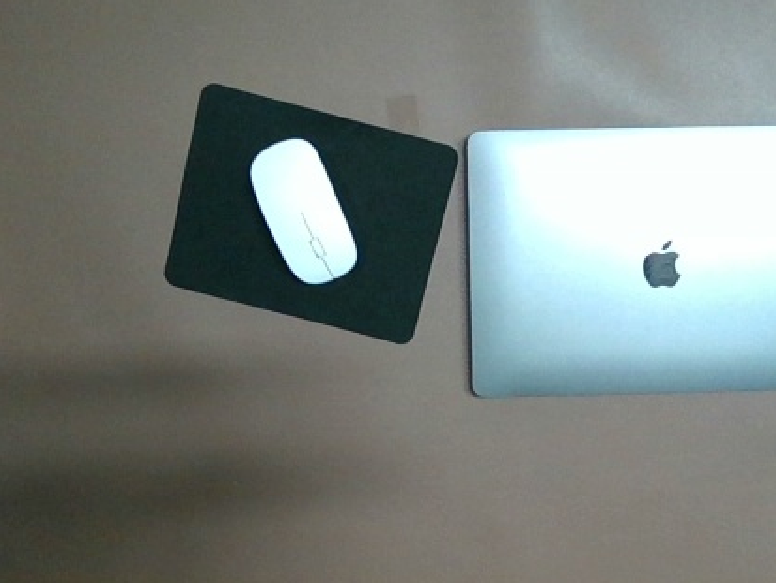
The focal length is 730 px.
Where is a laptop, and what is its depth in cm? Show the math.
Location: (645, 260)
Edge pixels: (659, 127), (663, 393)
Apparent size = sqrt((663 - 659)^2 + (393 - 127)^2) = 266 px
Real size ≈ 21.1 cm
Distance from the camera = focal length * real size / apparent size = 730 * 21.1 / 266 = 57.9 cm
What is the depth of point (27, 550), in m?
0.624
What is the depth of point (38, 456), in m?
0.610
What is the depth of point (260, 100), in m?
0.563
